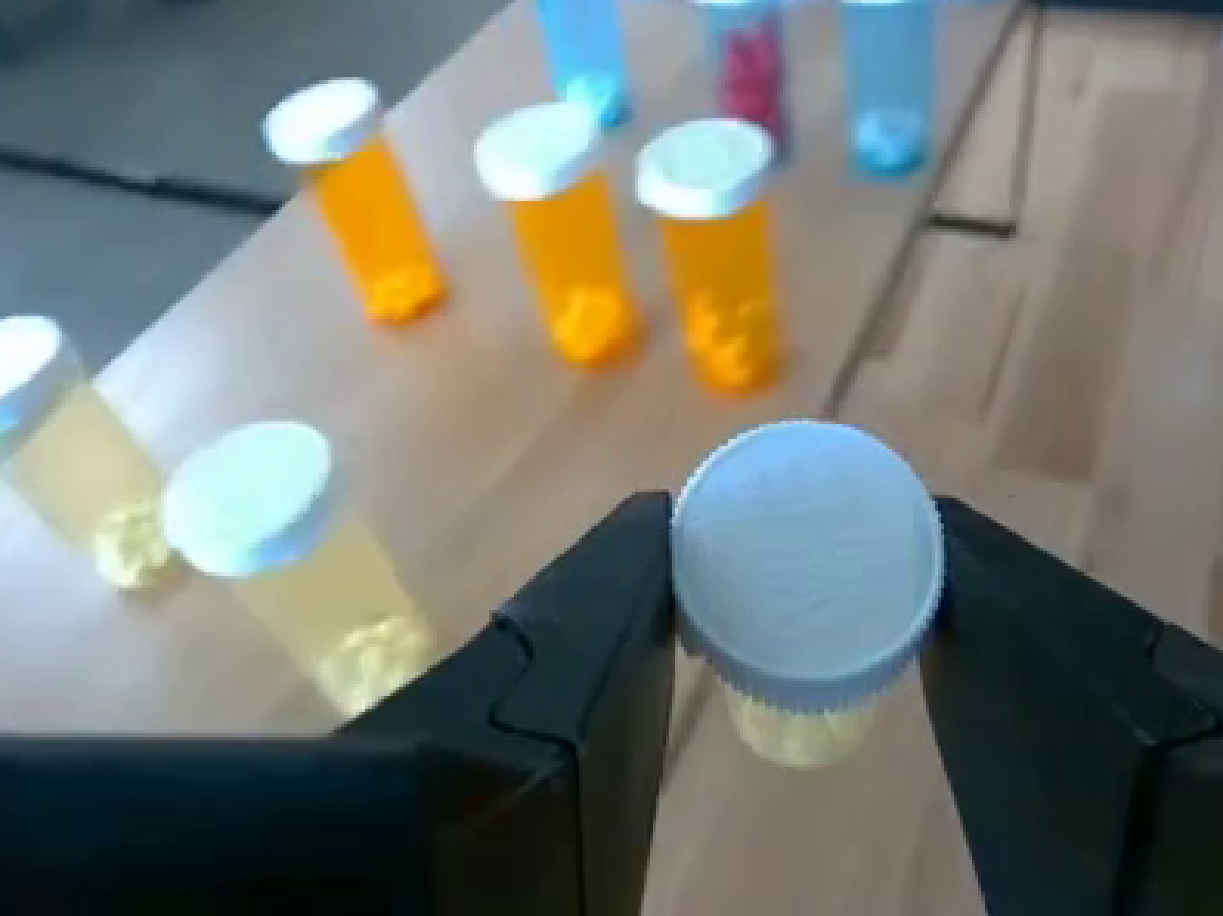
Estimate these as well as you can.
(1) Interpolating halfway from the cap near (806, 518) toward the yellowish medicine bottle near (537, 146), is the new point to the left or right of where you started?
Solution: left
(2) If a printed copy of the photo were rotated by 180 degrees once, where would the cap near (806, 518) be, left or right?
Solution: left
